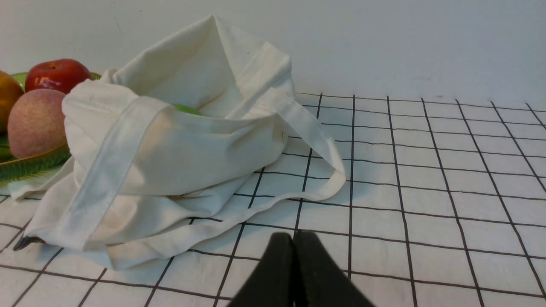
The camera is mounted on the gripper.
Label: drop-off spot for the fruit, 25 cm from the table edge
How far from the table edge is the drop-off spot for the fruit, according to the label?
The label says the drop-off spot is 25 cm from the table edge.

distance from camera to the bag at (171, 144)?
12.9 in.

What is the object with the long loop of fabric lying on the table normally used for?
It is normally used for carrying things such as groceries.

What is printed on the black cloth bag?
The cloth bag is white rather than black, and no print is visible on it.

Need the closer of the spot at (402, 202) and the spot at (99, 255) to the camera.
The spot at (99, 255).

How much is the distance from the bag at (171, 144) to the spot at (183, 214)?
2.6 in.

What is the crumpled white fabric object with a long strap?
A cloth tote bag

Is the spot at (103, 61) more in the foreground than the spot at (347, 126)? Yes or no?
No.

